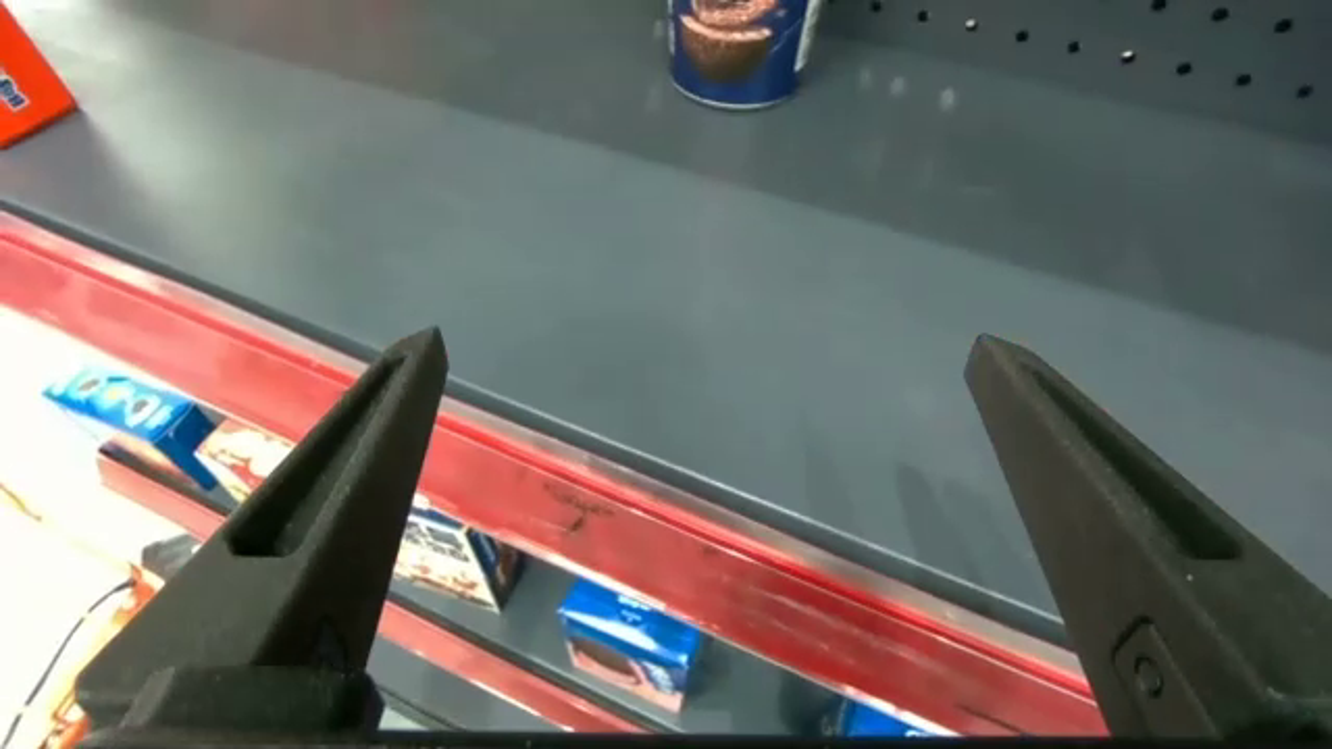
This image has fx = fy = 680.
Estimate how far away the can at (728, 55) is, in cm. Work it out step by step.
Physical size ≈ 6.3 cm
Opposite edges: (671, 55), (808, 55)
Apparent size = 808 − 671 = 137 px
Distance = focal length × physical size / apparent size = 680 × 6.3 / 137 = 31.3 cm
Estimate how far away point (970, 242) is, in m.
0.25
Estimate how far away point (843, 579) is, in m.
0.18
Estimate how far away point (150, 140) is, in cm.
29.5
